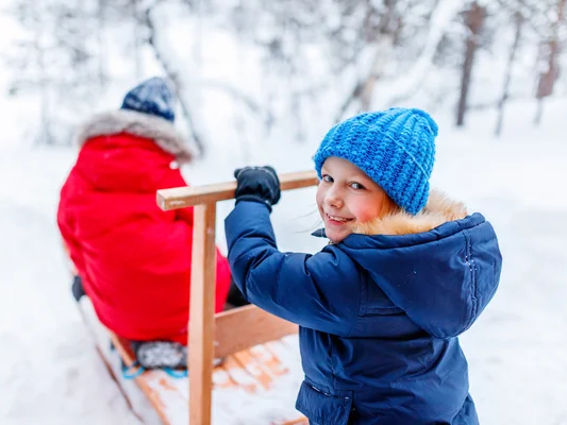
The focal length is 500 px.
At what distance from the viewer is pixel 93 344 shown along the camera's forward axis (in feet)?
10.5

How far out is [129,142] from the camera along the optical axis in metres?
2.42

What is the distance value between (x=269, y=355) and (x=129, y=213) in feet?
3.50

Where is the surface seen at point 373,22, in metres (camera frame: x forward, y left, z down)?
(6.55, -1.17, -2.46)

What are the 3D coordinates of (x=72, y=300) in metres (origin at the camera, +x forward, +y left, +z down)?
(3.85, 1.61, 0.67)

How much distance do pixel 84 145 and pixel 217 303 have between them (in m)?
1.04

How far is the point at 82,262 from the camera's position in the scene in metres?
2.65

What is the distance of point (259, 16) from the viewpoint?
25.9 ft

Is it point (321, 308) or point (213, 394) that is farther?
point (213, 394)

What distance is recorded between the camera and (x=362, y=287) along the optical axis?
131cm

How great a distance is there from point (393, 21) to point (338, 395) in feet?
18.6

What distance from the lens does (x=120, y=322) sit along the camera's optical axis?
248 centimetres

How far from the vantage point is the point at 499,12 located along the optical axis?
5.41 m

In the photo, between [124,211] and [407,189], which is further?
[124,211]

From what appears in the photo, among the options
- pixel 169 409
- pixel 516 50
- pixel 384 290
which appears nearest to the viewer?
pixel 384 290

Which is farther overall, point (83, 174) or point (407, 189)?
point (83, 174)

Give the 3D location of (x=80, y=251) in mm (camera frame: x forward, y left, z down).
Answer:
(2602, 1050, 201)

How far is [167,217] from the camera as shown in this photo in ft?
8.19

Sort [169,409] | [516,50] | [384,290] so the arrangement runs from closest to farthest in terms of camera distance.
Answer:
[384,290] → [169,409] → [516,50]

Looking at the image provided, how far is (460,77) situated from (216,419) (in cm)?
546

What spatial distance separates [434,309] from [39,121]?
1074cm

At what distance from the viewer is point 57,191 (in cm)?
625

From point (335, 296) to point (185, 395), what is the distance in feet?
4.46
